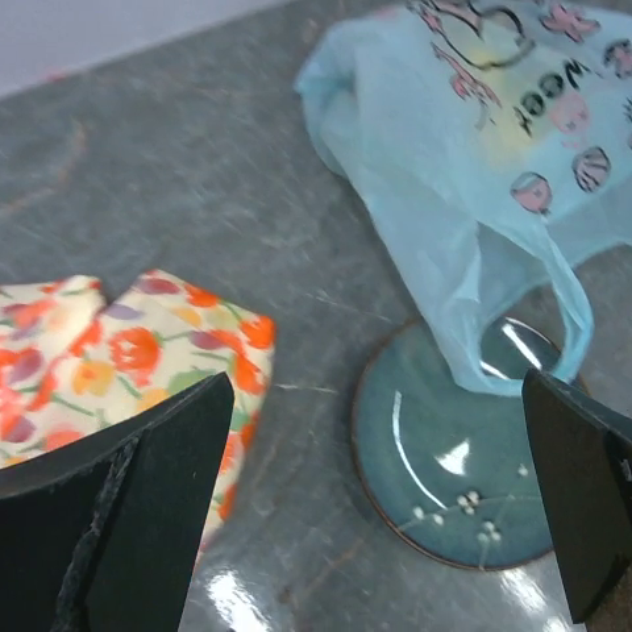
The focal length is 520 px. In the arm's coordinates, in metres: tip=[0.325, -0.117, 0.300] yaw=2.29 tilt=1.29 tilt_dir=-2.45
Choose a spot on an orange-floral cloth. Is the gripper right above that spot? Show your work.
Orange-floral cloth: at (53, 365)
Going straight down, the gripper lands at: (336, 485)
Offset right in the image: about -0.212 m
Offset up in the image: about 0.075 m
Image right, in the arm's axes = (cos(yaw), sin(yaw)) = (cos(2.29), sin(2.29)) = (-0.659, 0.752)
Image up, in the arm's axes = (-sin(yaw), cos(yaw)) = (-0.752, -0.659)
Move = offset right * image right + offset up * image up = -0.212 * (-0.659, 0.752) + 0.075 * (-0.752, -0.659) = (0.083, -0.209) m
Target = tip + move = (0.325, -0.117) + (0.083, -0.209) = (0.408, -0.326) m
Distance to move = sqrt(0.083^2 + (-0.209)^2) = 0.225 m
Lined up (within 0.02 m)? 0.225 >= 0.02, so no
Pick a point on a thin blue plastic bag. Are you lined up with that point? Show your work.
Thin blue plastic bag: at (512, 138)
Going straight down, the gripper lands at: (336, 485)
Offset right in the image: about 0.149 m
Offset up in the image: about 0.300 m
Image right, in the arm's axes = (cos(yaw), sin(yaw)) = (cos(2.29), sin(2.29)) = (-0.659, 0.752)
Image up, in the arm's axes = (-sin(yaw), cos(yaw)) = (-0.752, -0.659)
Move = offset right * image right + offset up * image up = 0.149 * (-0.659, 0.752) + 0.300 * (-0.752, -0.659) = (-0.324, -0.086) m
Target = tip + move = (0.325, -0.117) + (-0.324, -0.086) = (0.001, -0.203) m
Distance to move = sqrt((-0.324)^2 + (-0.086)^2) = 0.335 m
Lined up (within 0.02 m)? 0.335 >= 0.02, so no
